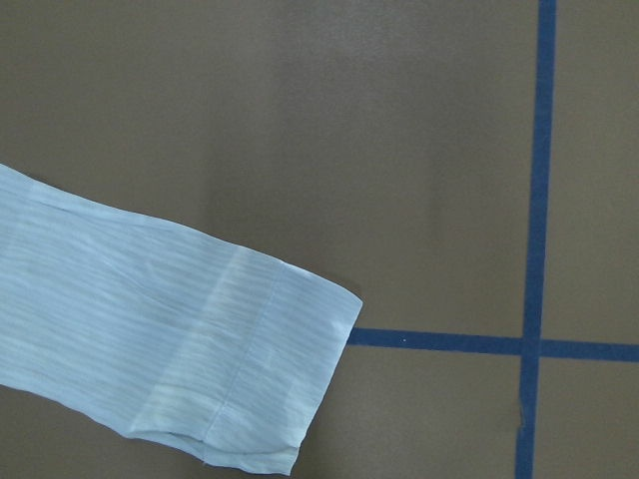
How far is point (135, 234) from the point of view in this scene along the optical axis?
0.878ft

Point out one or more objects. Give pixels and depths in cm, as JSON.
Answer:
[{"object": "cuff", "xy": [251, 390], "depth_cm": 26.2}]

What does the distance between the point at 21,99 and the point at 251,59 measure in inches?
5.43

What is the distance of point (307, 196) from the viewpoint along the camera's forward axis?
26.5cm

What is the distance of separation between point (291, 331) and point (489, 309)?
11.3 cm

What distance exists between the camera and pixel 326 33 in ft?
0.868

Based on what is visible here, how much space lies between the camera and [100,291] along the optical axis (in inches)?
10.52

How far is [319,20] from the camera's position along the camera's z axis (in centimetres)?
26.5

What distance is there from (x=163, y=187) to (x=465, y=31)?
0.639ft

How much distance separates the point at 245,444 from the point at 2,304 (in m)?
0.163

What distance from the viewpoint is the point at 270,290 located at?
264mm

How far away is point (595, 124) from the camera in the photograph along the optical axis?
0.260 meters

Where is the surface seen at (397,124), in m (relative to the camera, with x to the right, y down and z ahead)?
(0.044, -0.065, 0.263)

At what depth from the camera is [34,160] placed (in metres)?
0.271

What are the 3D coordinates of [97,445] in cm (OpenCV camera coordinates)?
(-13.2, 12.3, 27.2)
